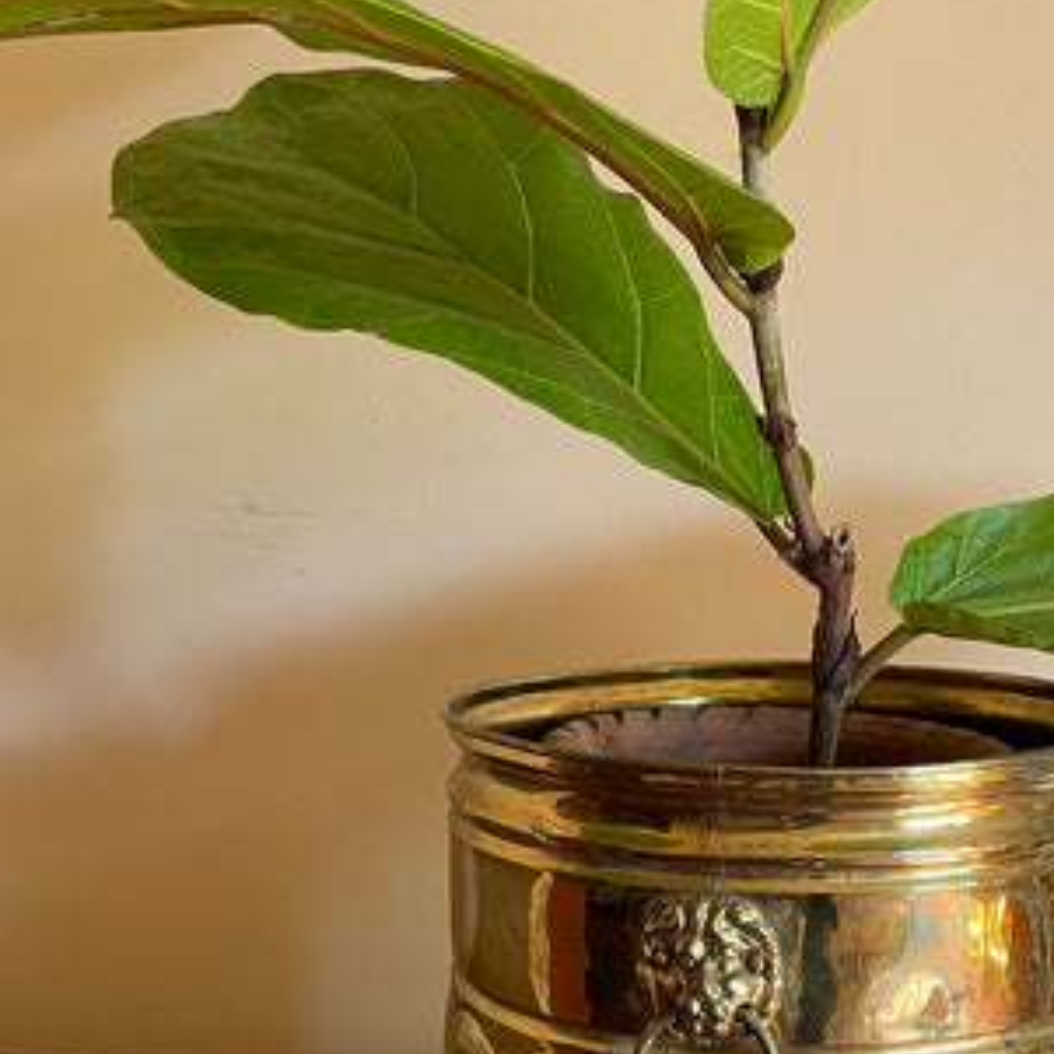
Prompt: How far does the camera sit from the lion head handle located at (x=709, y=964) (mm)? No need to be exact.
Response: 865 millimetres.

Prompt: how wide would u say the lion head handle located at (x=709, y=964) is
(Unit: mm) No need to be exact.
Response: 54 millimetres.

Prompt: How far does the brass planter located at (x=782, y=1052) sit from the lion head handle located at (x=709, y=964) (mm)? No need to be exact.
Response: 37 millimetres.

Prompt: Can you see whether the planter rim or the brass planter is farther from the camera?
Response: The planter rim.

